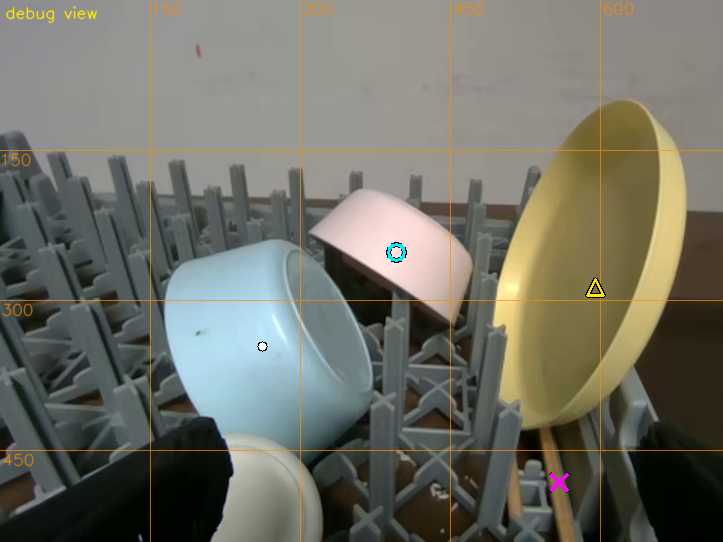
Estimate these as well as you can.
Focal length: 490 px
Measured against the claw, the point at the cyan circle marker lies left.
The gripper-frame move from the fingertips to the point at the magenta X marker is 2.6 in right, 5.5 in down and 4.4 in forward.
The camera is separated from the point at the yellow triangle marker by 10.5 in.
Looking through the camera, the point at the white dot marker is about 7.8 in away.
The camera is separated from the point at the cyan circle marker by 11.4 in.
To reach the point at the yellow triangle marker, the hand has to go right.
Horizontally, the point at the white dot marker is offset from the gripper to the left.
